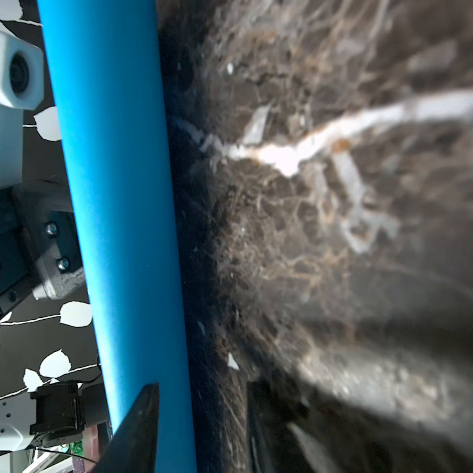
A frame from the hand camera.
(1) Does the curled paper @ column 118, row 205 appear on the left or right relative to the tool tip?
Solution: left
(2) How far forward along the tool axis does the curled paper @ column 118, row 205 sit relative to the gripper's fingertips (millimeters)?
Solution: About 26 mm, forward only.
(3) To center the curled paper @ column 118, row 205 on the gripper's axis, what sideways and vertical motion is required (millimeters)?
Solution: Move 29 mm left and 57 mm up.
